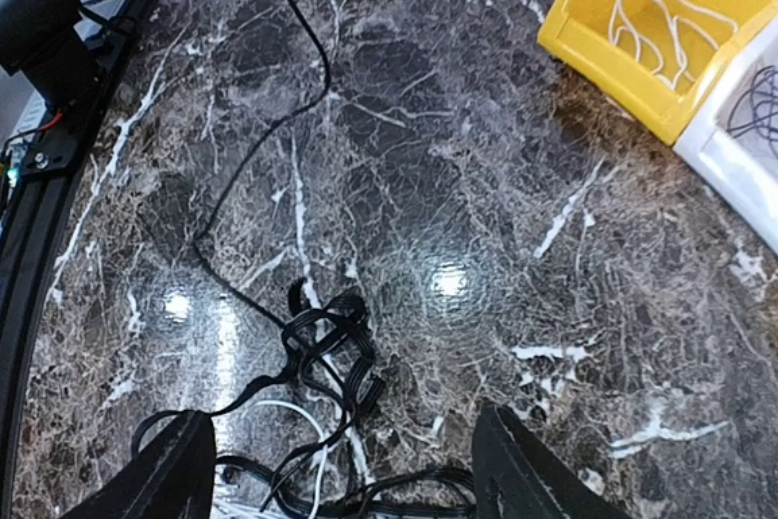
> Would the yellow bin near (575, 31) remain out ahead of the end effector after it moves 5 inches forward? True or false?
True.
> For the yellow bin, what's the left/right correction for the gripper? Roughly is fine. Tell me briefly.
Close to 6 inches to the right.
> What's the image-vertical offset of the yellow bin from the gripper's line in the wrist camera? Roughly is fine. Tell me briefly.
Roughly 3 inches up.
